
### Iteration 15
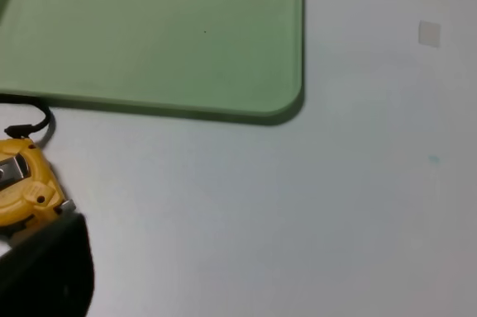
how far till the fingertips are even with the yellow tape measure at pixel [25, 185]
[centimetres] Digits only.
19.4


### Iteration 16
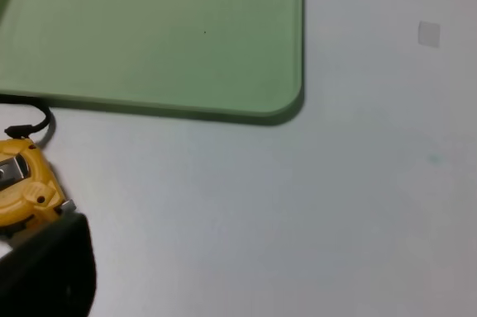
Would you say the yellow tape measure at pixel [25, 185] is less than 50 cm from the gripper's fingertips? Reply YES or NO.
YES

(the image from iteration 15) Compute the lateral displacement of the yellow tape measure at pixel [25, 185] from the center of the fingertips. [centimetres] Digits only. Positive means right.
-16.5

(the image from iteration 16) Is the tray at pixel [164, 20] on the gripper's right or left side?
left

